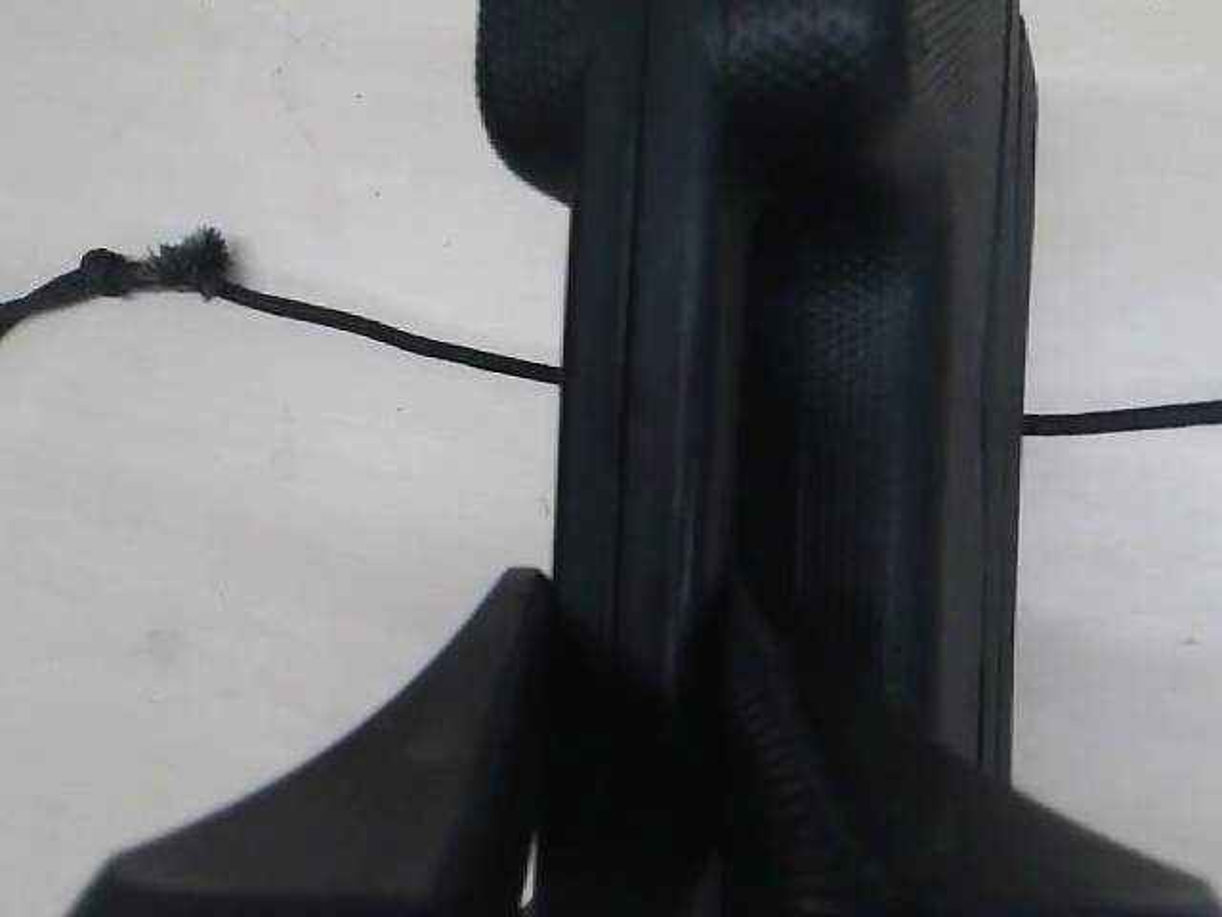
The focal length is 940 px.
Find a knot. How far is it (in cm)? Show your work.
Position in the image: (107, 272)
Edge pixels: (83, 262), (134, 287)
Size in the image = √((134 − 83)² + (287 − 262)²) = 57 px
Real size ≈ 2.5 cm
Depth = focal length × real size / size in the image = 940 × 2.5 / 57 = 41.2 cm
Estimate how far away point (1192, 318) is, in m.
0.278
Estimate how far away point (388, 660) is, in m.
0.350
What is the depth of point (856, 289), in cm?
12.3
